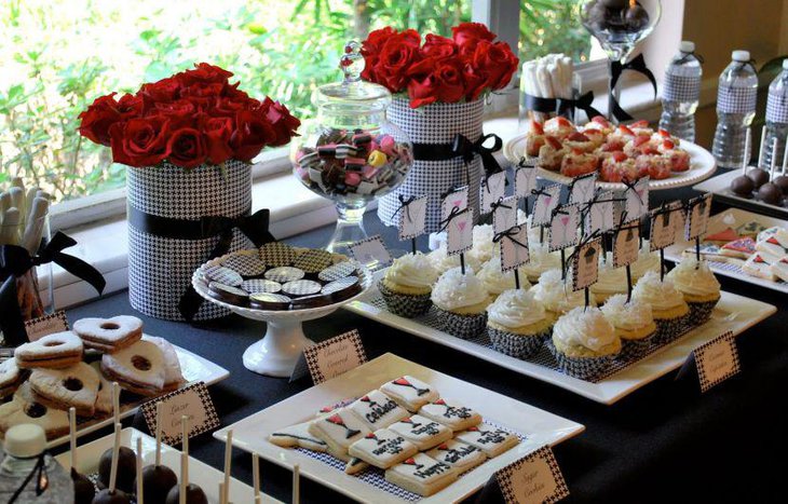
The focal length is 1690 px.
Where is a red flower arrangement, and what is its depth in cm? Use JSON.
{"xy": [187, 121], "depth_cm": 211.5}
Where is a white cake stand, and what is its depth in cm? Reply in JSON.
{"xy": [277, 324], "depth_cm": 204.7}
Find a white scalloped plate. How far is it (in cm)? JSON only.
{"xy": [671, 182], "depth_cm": 253.7}
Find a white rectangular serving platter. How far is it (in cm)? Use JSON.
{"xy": [609, 386], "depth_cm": 199.6}
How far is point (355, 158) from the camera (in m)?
2.245
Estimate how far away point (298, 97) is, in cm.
293.1
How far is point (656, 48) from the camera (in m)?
3.564
